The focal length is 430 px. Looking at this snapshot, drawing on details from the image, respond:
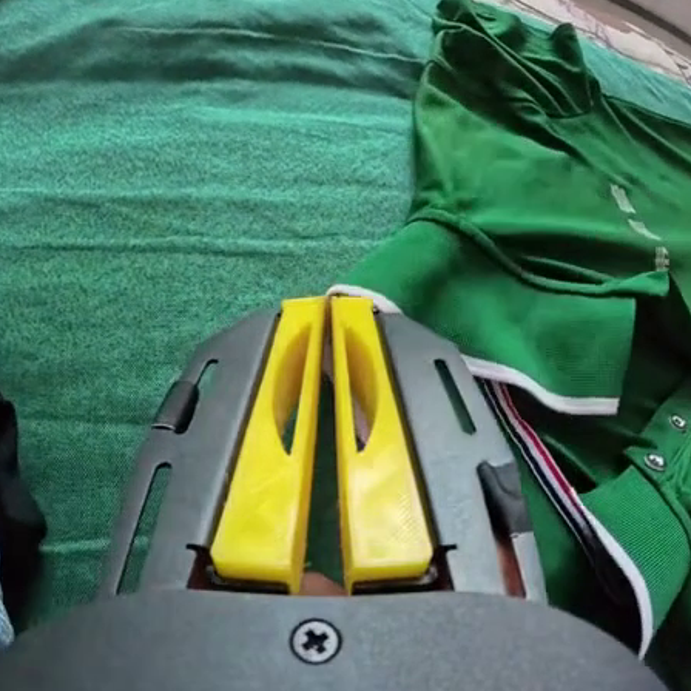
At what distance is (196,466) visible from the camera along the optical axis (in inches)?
2.99

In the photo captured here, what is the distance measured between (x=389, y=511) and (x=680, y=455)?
25.3cm

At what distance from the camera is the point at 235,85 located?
0.943ft

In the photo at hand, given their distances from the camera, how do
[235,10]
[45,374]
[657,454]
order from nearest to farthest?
[45,374]
[657,454]
[235,10]

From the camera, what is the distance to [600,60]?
0.442 m

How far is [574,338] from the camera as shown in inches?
9.32

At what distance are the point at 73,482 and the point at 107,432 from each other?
2.8 cm

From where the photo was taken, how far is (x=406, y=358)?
0.100 m

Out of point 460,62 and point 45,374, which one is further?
point 460,62

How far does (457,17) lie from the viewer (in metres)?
0.346

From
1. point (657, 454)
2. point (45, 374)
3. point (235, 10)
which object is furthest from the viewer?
point (235, 10)

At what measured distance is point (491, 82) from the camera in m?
0.333

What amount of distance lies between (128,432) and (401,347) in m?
0.141

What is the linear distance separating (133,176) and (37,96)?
13.6 centimetres

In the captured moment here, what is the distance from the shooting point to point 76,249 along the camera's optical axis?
0.206 m

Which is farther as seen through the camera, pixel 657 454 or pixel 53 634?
pixel 657 454

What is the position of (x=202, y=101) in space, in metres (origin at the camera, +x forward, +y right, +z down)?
(0.275, -0.105, -0.178)

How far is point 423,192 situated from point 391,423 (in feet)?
0.702

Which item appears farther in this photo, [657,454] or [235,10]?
[235,10]

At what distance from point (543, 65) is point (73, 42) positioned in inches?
17.77

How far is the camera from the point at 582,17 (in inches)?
22.52

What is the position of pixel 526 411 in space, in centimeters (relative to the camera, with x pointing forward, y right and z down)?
(22.7, 9.9, 3.7)

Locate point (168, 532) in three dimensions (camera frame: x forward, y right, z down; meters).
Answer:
(0.066, -0.029, 0.032)
